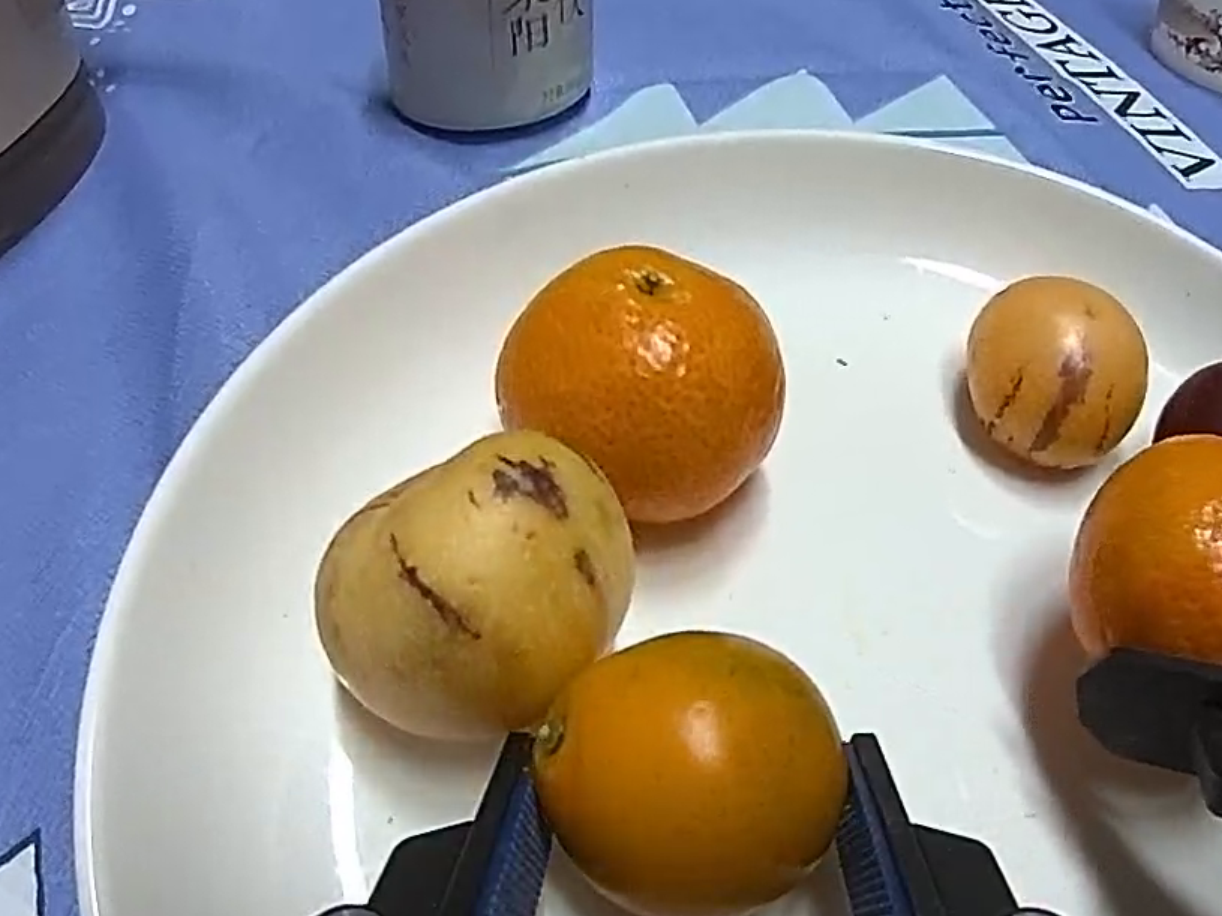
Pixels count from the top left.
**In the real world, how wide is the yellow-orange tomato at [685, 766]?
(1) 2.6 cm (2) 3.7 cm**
2

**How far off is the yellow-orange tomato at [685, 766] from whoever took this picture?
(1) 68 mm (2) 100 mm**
2

